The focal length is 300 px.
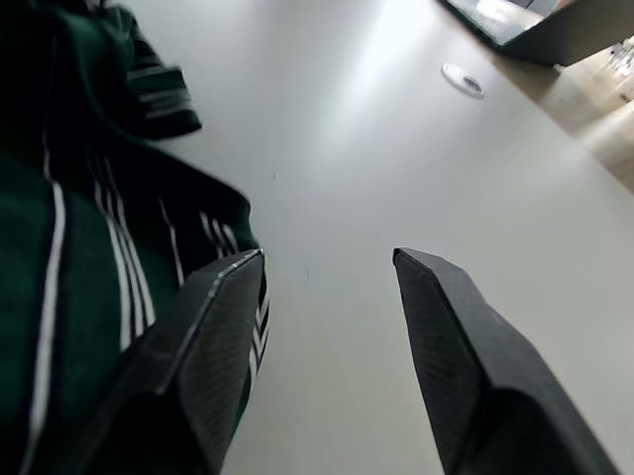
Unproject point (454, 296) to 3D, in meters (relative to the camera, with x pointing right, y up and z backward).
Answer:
(0.030, -0.010, -0.067)

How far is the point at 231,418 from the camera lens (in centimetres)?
7.6

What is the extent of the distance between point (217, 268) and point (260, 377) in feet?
0.19

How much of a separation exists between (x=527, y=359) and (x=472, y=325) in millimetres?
11

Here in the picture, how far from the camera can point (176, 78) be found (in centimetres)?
17.2

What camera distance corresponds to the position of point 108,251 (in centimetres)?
11.3

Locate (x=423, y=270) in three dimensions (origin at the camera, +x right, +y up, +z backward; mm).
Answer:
(27, -5, -79)

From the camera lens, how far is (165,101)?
0.542ft

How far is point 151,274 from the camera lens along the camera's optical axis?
0.389 feet

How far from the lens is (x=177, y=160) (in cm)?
14.5

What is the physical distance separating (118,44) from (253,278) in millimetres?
154

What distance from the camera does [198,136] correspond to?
176 mm

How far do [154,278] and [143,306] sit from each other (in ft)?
0.05

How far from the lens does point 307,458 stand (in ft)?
0.35

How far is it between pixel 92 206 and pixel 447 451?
0.15m

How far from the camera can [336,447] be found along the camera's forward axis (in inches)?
4.45

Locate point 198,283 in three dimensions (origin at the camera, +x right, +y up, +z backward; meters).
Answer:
(-0.029, -0.008, -0.071)
